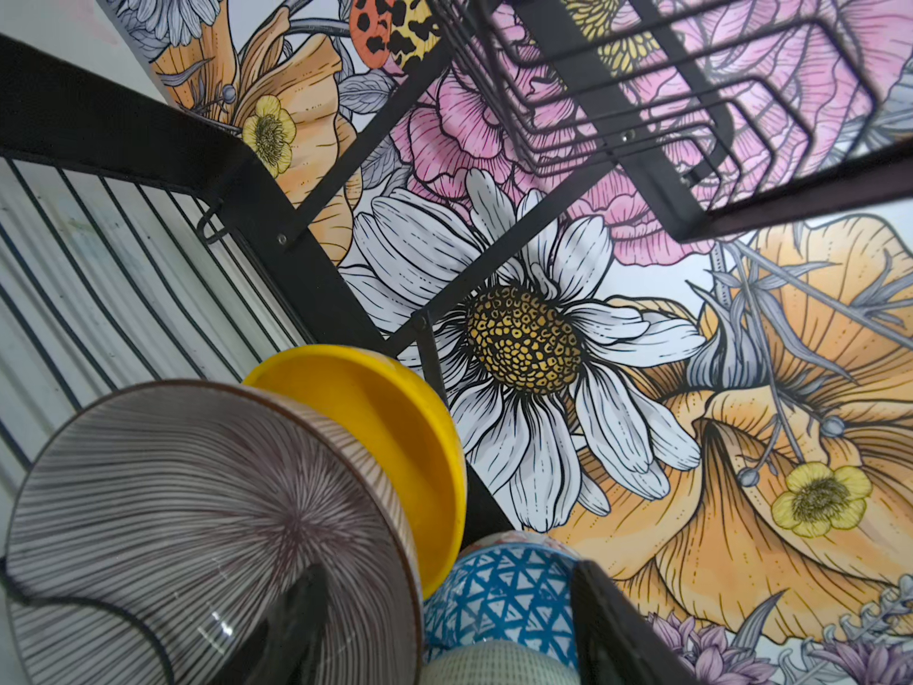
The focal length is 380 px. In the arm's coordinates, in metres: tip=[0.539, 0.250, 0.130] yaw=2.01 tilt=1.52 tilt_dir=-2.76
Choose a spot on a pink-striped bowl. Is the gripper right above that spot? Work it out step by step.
Pink-striped bowl: at (197, 505)
Going straight down, the gripper lands at: (412, 603)
Error right in the image ≈ -0.045 m
Error up in the image ≈ 0.033 m
Image right, in the arm's axes = (cos(yaw), sin(yaw)) = (cos(2.01), sin(2.01)) = (-0.425, 0.905)
Image up, in the arm's axes = (-sin(yaw), cos(yaw)) = (-0.905, -0.425)
Move = error right × image right + error up × image up = -0.045 × (-0.425, 0.905) + 0.033 × (-0.905, -0.425) = (-0.011, -0.055) m
Goal = tip + move = (0.539, 0.250) + (-0.011, -0.055) = (0.528, 0.195) m
Distance to move = √((-0.011)² + (-0.055)²) = 0.056 m
Lined up (within 0.02 m)? 0.056 ≥ 0.02, so no
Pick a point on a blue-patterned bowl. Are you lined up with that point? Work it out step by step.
Blue-patterned bowl: at (500, 588)
Going straight down, the gripper lands at: (412, 603)
Error right in the image ≈ 0.076 m
Error up in the image ≈ 0.045 m
Image right, in the arm's axes = (cos(yaw), sin(yaw)) = (cos(2.01), sin(2.01)) = (-0.425, 0.905)
Image up, in the arm's axes = (-sin(yaw), cos(yaw)) = (-0.905, -0.425)
Move = error right × image right + error up × image up = 0.076 × (-0.425, 0.905) + 0.045 × (-0.905, -0.425) = (-0.073, 0.050) m
Goal = tip + move = (0.539, 0.250) + (-0.073, 0.050) = (0.466, 0.300) m
Distance to move = √((-0.073)² + 0.050²) = 0.088 m
Lined up (within 0.02 m)? 0.088 ≥ 0.02, so no
